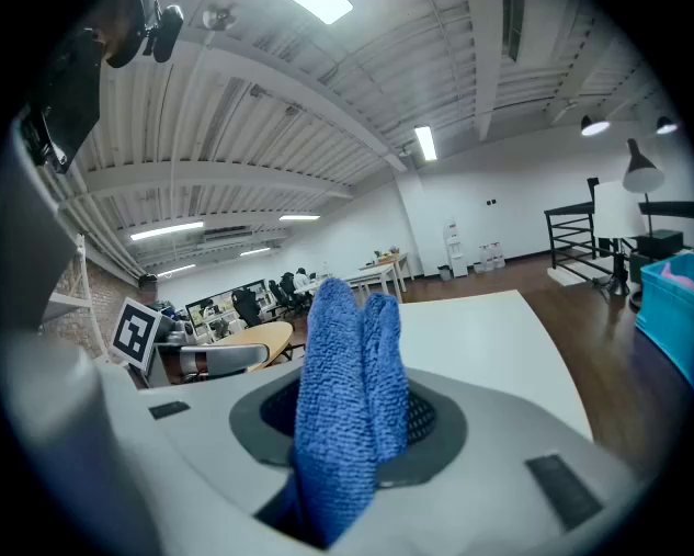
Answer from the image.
Pixel [427, 370] and pixel [371, 129]: which of them is farther from the lens?
Pixel [371, 129].
Pixel [382, 184] and pixel [412, 336]: which of them is farther from the lens?
Pixel [382, 184].
Pixel [391, 244] and pixel [444, 268]: which of them is farther from the lens?
Pixel [391, 244].
what is distance of pixel [404, 182] to the camera
Use m.
3.24 metres.
